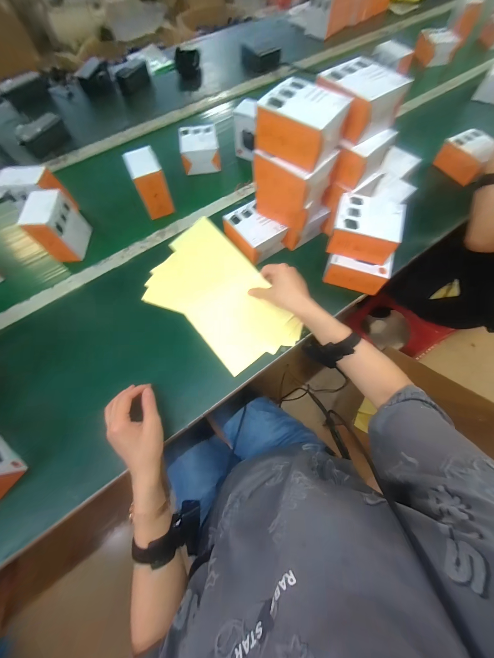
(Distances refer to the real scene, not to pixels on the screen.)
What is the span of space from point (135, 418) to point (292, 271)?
1.216 feet

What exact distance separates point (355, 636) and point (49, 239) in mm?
733

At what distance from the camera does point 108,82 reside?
0.842 m

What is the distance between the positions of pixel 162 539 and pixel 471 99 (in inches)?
57.91

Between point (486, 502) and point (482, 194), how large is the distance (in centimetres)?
53.3

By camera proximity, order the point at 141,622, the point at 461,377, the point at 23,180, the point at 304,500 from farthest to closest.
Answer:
the point at 461,377, the point at 23,180, the point at 141,622, the point at 304,500

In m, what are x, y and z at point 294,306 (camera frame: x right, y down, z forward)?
(0.087, -0.041, 0.438)

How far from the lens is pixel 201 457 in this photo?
585 millimetres

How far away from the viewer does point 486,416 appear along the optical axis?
0.801 metres

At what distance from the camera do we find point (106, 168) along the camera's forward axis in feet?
2.173

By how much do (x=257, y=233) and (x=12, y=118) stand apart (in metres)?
1.098

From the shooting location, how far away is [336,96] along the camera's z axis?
0.366 m

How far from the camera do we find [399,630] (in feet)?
0.498

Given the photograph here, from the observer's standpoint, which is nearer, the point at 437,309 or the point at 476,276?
the point at 476,276

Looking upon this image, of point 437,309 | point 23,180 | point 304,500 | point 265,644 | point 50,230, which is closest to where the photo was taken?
point 265,644

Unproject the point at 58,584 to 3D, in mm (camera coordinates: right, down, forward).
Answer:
(-754, 1023, 961)

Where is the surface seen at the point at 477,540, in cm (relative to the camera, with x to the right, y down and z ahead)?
(16.0, 14.8, 16.7)

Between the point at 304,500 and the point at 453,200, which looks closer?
the point at 304,500

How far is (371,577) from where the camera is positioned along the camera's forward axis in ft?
0.614

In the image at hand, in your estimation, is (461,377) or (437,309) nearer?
(437,309)

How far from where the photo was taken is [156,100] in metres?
0.941

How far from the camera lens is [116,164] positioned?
2.233 ft

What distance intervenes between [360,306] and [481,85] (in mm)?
775
